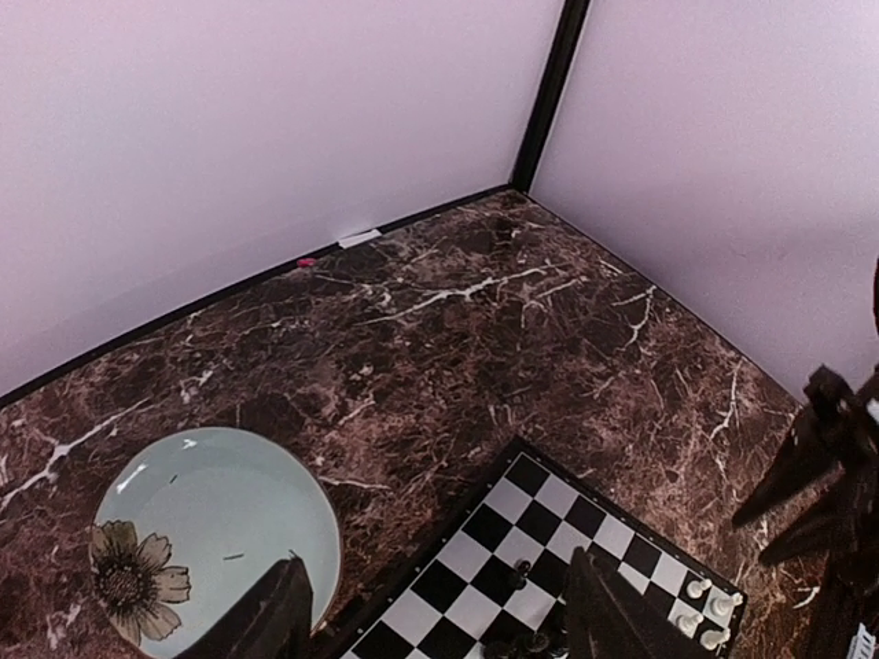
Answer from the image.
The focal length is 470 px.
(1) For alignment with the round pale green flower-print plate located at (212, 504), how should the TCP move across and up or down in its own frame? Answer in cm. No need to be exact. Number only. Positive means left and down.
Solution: +17, +17
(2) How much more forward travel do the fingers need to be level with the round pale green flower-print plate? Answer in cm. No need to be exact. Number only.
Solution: 18
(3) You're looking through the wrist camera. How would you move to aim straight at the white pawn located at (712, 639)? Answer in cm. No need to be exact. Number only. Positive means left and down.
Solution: -23, +26
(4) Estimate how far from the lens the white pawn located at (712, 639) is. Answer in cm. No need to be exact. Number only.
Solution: 29
